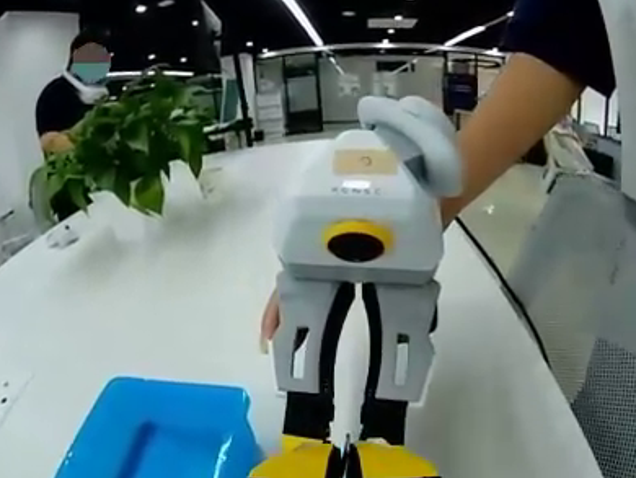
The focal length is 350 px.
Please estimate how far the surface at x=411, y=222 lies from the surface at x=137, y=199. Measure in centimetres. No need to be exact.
57
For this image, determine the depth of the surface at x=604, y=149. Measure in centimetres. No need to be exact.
297
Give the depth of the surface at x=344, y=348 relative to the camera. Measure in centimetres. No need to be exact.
31
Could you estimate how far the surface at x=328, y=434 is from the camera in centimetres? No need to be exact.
15
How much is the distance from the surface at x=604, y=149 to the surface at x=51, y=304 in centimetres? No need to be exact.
477
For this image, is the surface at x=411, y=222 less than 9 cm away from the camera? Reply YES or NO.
NO
